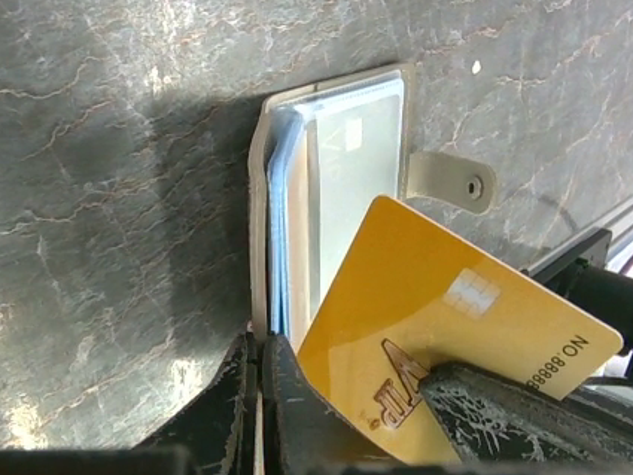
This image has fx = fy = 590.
Range to the point at [370, 417]? (in cm)
Answer:
15.3 cm
Range to the point at [51, 180]? (in cm)
Answer:
14.4 cm
Range to the point at [233, 222]? (in cm)
Answer:
19.8 cm
Range to the point at [577, 121]? (in cm)
Answer:
42.9 cm
Range to the point at [177, 30]? (in cm)
Answer:
16.0 cm
Range to the point at [186, 46]? (in cm)
Answer:
16.4 cm
The point at [51, 180] and the point at [94, 283]: distance? (in cm)
Answer:
3.3 cm
what is distance between the point at [186, 46] and the point at [177, 30]
(in cm)
Answer:
0.5 cm
